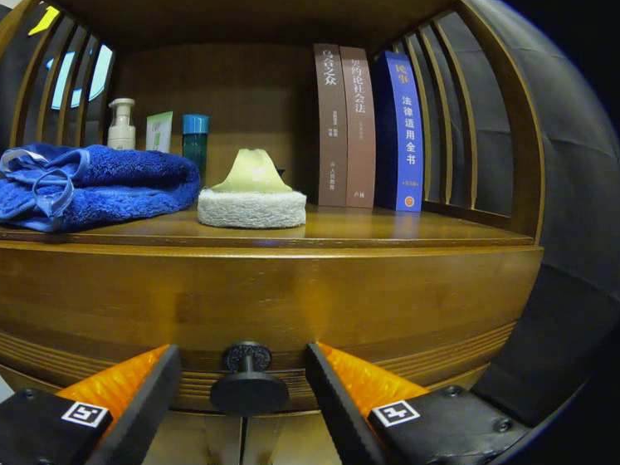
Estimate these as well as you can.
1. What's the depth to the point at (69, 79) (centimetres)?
20.2
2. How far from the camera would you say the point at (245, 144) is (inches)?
17.3
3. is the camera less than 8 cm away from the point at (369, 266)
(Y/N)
N
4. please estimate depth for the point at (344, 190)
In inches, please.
13.2
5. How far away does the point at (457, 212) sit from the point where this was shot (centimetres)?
31.2
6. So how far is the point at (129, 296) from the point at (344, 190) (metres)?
0.280
